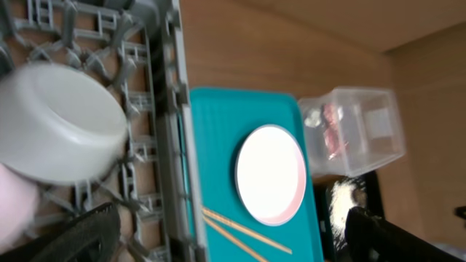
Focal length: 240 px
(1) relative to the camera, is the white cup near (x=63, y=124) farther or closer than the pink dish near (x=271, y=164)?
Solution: closer
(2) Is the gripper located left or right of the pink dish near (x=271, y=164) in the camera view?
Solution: left
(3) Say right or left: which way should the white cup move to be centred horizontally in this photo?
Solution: right
